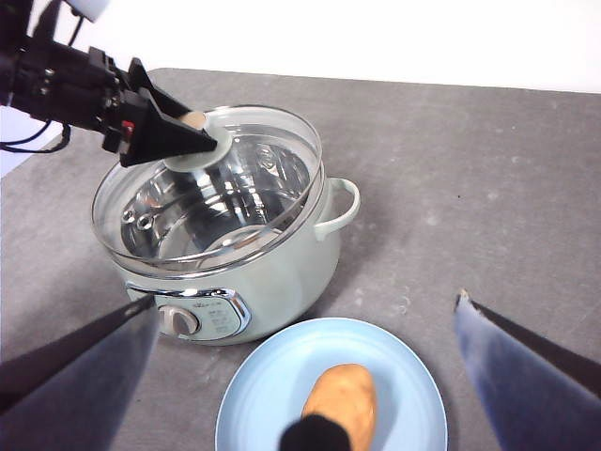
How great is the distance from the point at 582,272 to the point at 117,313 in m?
0.479

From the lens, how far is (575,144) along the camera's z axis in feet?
1.940

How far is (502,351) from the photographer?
9.7 cm

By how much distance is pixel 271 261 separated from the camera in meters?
0.381

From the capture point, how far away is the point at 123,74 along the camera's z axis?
386 mm

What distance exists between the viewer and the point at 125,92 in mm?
367

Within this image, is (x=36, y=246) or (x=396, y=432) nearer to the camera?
(x=396, y=432)

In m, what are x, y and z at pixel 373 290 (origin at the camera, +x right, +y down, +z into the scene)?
(0.074, 0.076, 0.483)

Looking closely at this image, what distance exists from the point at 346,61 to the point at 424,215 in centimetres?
40.3

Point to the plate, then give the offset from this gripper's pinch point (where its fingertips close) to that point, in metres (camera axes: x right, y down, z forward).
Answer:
[263, 403], offset (-0.043, 0.147, 0.274)

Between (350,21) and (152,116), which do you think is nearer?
(152,116)

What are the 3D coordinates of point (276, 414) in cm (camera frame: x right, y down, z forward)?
(-3.0, 17.9, 39.9)

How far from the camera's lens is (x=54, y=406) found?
7.6 cm

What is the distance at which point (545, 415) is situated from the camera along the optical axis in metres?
0.084

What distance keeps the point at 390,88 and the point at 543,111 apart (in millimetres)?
257

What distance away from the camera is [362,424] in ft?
1.100

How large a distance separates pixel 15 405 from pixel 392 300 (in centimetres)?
43.1

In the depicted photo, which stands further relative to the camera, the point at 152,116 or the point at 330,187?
the point at 330,187
